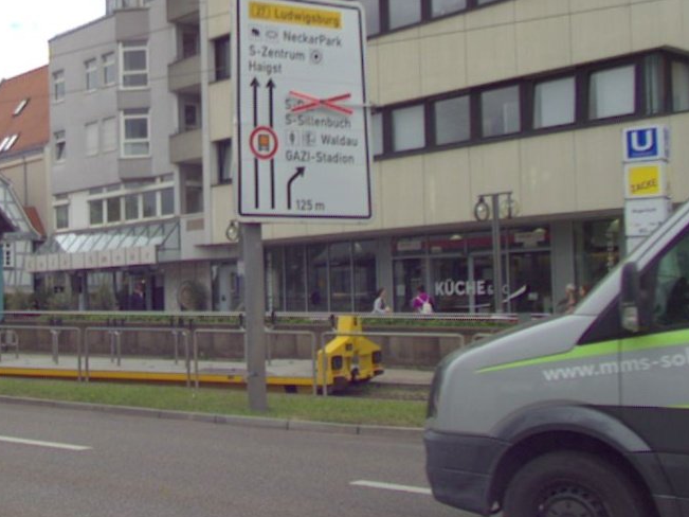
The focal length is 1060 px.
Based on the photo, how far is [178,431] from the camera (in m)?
13.1

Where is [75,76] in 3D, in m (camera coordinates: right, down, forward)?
(-12.37, -8.29, 48.02)

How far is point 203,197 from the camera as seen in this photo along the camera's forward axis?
39.9 metres

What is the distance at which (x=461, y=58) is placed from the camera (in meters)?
32.4

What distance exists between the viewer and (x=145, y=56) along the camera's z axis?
1852 inches

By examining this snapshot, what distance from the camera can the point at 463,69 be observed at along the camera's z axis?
32.4 metres

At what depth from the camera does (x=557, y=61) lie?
99.8ft

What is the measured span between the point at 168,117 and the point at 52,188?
19.3 metres

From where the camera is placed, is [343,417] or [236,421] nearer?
[343,417]

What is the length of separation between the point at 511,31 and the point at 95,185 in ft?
72.6

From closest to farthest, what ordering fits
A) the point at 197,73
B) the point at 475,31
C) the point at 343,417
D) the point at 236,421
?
the point at 343,417, the point at 236,421, the point at 475,31, the point at 197,73

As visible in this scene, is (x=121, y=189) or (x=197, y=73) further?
(x=121, y=189)

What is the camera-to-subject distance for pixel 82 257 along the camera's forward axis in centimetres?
4535

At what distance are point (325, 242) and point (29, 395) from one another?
2264 centimetres

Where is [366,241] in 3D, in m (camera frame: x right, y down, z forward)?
(0.65, -0.58, 37.90)

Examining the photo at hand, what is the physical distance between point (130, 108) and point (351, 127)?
31105 mm

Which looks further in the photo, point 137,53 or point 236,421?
point 137,53

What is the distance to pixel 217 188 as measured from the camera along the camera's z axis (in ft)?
131

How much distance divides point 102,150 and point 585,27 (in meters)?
23.8

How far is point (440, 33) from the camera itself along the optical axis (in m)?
32.9

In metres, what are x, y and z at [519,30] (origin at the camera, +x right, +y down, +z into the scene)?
(4.62, -6.14, 31.18)

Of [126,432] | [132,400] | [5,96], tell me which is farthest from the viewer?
[5,96]

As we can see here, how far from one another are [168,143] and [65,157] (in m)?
7.81
